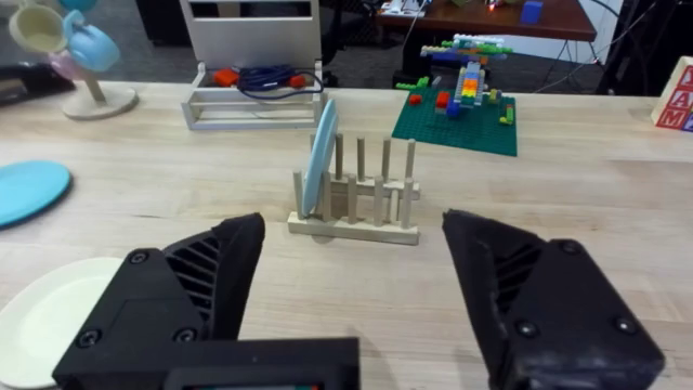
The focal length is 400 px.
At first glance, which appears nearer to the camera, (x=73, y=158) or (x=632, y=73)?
(x=73, y=158)

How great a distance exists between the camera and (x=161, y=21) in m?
2.986

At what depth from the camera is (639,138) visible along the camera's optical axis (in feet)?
1.738

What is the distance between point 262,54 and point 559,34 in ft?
3.337

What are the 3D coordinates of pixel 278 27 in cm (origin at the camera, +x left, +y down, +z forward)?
(10.1, -22.6, 55.3)

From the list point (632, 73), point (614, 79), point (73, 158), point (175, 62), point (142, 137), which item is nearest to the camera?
point (73, 158)

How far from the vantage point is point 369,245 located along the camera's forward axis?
382 mm

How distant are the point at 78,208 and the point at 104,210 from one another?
3.0 centimetres

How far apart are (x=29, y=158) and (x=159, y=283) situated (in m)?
0.503

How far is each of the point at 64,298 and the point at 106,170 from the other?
0.612 ft

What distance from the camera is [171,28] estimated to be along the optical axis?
3.020 m

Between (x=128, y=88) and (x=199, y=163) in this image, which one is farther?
(x=128, y=88)

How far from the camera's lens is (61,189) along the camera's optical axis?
0.435 m

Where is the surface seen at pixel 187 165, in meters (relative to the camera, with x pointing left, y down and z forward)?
(0.199, -0.029, 0.483)

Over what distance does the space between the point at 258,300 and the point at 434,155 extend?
0.922ft

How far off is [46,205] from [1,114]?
0.281m

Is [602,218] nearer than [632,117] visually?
Yes

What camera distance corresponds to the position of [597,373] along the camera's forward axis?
0.096m

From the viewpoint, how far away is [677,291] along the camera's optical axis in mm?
340

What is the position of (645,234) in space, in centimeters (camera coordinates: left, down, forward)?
(-29.3, 4.5, 39.3)

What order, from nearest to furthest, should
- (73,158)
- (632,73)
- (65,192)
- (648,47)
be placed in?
(65,192)
(73,158)
(648,47)
(632,73)

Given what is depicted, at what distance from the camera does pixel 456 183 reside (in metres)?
0.455

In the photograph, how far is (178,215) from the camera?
41.4 cm
